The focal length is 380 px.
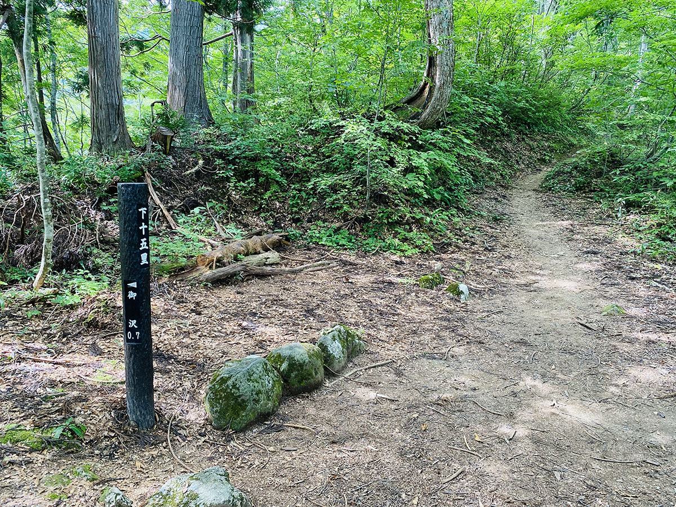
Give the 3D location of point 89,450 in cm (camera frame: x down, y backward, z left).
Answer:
(117, -226, 147)

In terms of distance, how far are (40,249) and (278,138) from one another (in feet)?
17.2

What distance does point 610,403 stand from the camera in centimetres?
326

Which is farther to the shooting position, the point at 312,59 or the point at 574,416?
the point at 312,59

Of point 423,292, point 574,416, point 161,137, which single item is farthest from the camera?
point 161,137

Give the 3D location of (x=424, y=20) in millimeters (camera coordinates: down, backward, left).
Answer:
(-5587, -9172, -2074)

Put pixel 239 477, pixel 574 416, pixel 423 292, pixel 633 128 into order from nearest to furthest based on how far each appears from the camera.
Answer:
1. pixel 239 477
2. pixel 574 416
3. pixel 423 292
4. pixel 633 128

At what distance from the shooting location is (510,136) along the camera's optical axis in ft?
48.6

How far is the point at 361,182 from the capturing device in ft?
26.7

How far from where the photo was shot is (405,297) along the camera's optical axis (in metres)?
5.50

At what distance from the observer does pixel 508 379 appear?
3.63 m

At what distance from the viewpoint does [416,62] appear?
30.5 feet

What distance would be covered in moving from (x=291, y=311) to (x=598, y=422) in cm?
321

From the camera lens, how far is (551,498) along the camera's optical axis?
89.3 inches

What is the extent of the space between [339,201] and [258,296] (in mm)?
3465

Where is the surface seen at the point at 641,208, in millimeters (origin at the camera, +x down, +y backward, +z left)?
(-1056, -9016, -7152)

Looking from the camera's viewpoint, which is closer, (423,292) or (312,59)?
(423,292)

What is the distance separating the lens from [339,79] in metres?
8.40

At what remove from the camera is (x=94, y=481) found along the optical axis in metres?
2.07

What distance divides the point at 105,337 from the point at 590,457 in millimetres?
4087

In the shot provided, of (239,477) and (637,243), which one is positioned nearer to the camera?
(239,477)

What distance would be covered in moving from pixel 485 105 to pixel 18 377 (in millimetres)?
13684

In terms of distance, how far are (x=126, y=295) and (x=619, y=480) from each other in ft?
10.9
